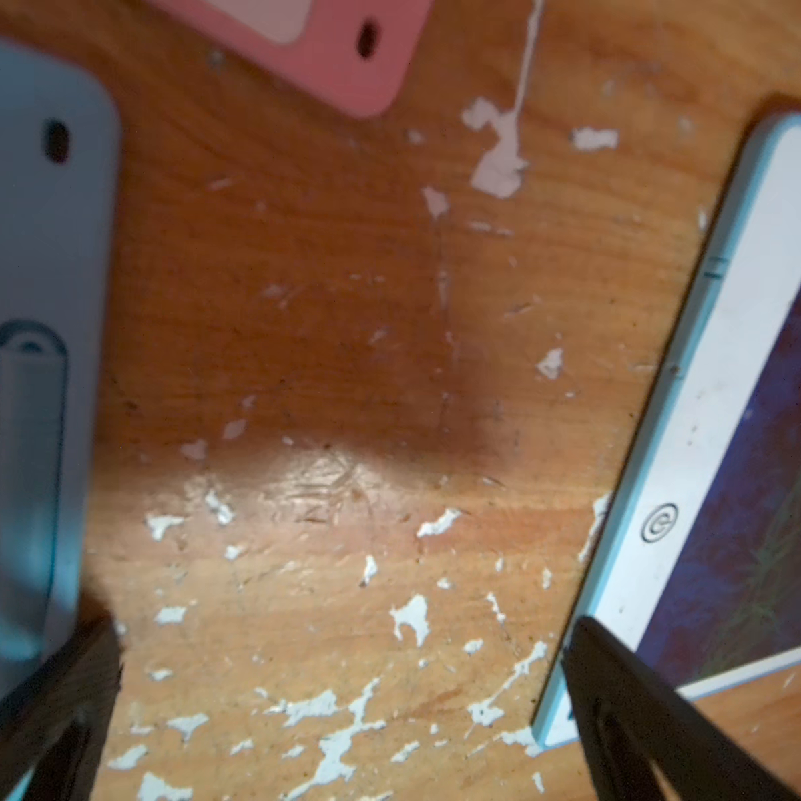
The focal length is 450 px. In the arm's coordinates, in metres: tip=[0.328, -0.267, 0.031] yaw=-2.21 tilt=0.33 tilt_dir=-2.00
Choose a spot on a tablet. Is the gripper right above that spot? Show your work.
Tablet: pixel (789, 535)
Where the gripper would land: (318, 593)
Gap right in the picture ≈ 0.171 m
Gap up in the picture ≈ -0.024 m, ignoring height (the point only appears above the landing spot because of the viewpoint)
Picture right, in the arm's axes = (cos(yaw), sin(yaw)) = (cos(-2.21), sin(-2.21)) = (-0.597, -0.803)
Picture up, in the arm's axes = (-sin(yaw), cos(yaw)) = (0.803, -0.597)
Move = gap right * picture right + gap up * picture up = 0.171 * (-0.597, -0.803) + (-0.024) * (0.803, -0.597) = (-0.121, -0.123) m
New position = tip + move = (0.328, -0.267) + (-0.121, -0.123) = (0.207, -0.390) m
Distance to move = sqrt((-0.121)^2 + (-0.123)^2) = 0.173 m
Lined up (within 0.02 m)? 0.173 >= 0.02, so no
